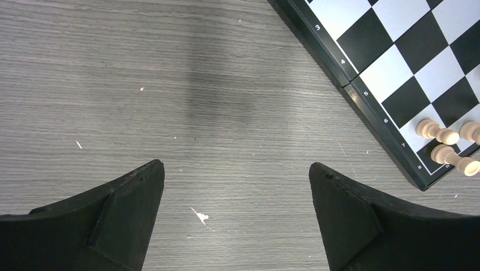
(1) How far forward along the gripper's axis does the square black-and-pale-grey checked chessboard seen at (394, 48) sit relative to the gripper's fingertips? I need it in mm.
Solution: 83 mm from the fingertips.
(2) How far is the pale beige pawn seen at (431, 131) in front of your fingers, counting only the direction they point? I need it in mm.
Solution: I'd say 47 mm.
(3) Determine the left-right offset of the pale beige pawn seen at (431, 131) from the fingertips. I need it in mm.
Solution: It comes to 157 mm right.
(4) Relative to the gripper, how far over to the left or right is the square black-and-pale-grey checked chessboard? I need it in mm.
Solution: 116 mm right, roughly.
